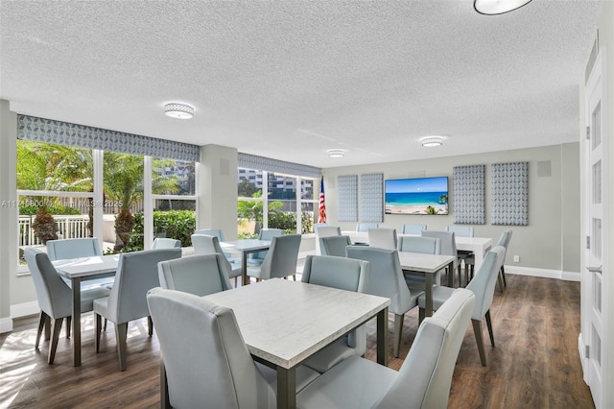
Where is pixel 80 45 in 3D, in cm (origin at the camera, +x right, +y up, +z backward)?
(-147, 103, -209)

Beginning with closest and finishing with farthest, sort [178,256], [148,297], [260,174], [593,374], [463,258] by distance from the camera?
[148,297], [593,374], [178,256], [463,258], [260,174]

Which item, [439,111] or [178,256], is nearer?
[178,256]

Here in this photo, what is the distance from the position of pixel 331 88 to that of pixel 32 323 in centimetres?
387

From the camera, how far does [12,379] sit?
224 cm

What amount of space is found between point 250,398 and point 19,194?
13.5ft

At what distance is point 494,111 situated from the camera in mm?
3551

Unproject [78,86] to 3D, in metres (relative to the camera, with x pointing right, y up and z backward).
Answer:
(-1.97, 1.01, -2.78)

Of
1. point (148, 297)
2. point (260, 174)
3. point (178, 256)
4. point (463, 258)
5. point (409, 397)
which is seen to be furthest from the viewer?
point (260, 174)

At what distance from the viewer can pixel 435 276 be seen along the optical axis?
333 cm

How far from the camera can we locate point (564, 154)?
17.4 feet

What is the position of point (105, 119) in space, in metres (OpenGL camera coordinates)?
(-2.37, 1.00, -3.78)

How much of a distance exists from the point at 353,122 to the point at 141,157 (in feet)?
10.6

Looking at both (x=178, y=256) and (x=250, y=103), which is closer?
(x=178, y=256)

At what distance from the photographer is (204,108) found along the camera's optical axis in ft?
11.2

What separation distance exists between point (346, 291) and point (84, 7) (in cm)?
210

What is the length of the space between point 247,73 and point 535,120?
11.6ft

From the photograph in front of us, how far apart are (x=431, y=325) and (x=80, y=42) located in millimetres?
2534

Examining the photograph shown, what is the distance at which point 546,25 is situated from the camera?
1.91m

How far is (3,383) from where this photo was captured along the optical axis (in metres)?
2.18

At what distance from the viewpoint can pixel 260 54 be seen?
2.24 m

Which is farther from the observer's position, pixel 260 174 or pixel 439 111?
pixel 260 174

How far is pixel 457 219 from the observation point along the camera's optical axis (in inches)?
248
